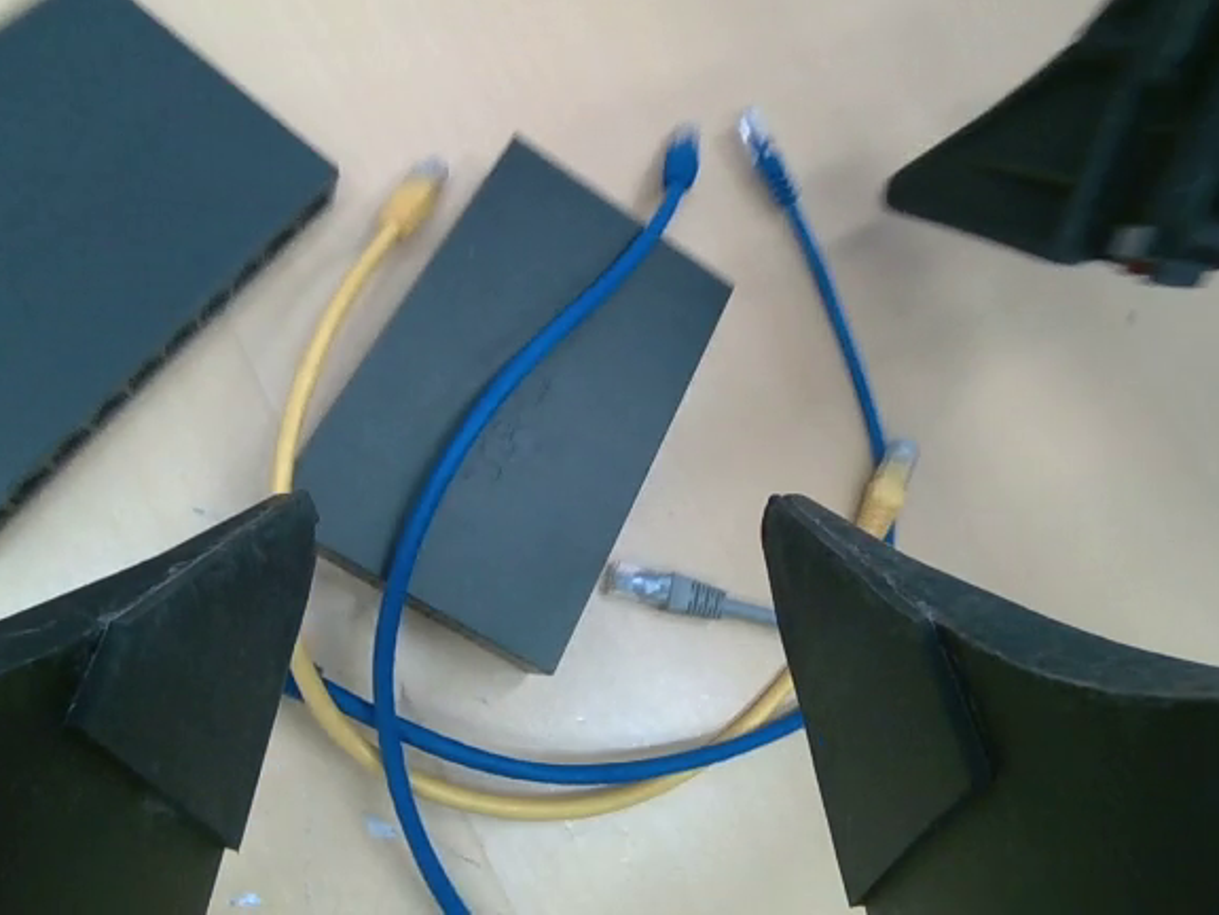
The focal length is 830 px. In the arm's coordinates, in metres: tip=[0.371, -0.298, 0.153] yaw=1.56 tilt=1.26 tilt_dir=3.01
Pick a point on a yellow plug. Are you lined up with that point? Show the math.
Yellow plug: pixel (407, 206)
Going straight down, the gripper lands at: (431, 590)
Offset right in the picture ≈ -0.014 m
Offset up in the picture ≈ 0.130 m
Picture right, in the arm's axes = (cos(yaw), sin(yaw)) = (cos(1.56), sin(1.56)) = (0.011, 1.000)
Picture up, in the arm's axes = (-sin(yaw), cos(yaw)) = (-1.000, 0.011)
Move = offset right × picture right + offset up × picture up = -0.014 × (0.011, 1.000) + 0.130 × (-1.000, 0.011) = (-0.130, -0.013) m
New position = tip + move = (0.371, -0.298) + (-0.130, -0.013) = (0.241, -0.311) m
Distance to move = √((-0.130)² + (-0.013)²) = 0.131 m
Lined up (within 0.02 m)? 0.131 ≥ 0.02, so no
